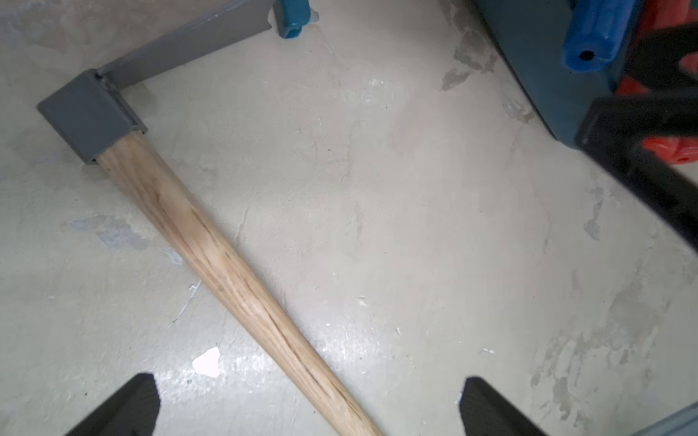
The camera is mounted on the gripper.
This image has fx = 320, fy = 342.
### Compare the depth of the point at column 513, row 401 and the point at column 304, row 265. Which is farther?
1) the point at column 304, row 265
2) the point at column 513, row 401
2

### need distance the point at column 513, row 401 to the point at column 491, row 300
1) 103 millimeters
2) 221 millimeters
3) 471 millimeters
4) 1005 millimeters
1

### Identify the one closer to the camera: the point at column 555, row 363 or the point at column 380, row 185.
1) the point at column 555, row 363
2) the point at column 380, row 185
2

### Which one's further back, the point at column 371, row 291 or the point at column 547, row 380?
1) the point at column 547, row 380
2) the point at column 371, row 291
1

### Distance, the point at column 304, row 265 to the point at column 380, row 185?
1) 82 millimeters
2) 58 millimeters
3) 117 millimeters
1

### What is the depth value of the point at column 491, row 300?
1) 620 millimeters
2) 441 millimeters
3) 223 millimeters
4) 314 millimeters
4

### Next, the distance between the point at column 371, row 291 and the point at column 547, row 380.
1) 1565 millimeters
2) 844 millimeters
3) 246 millimeters
4) 456 millimeters
3

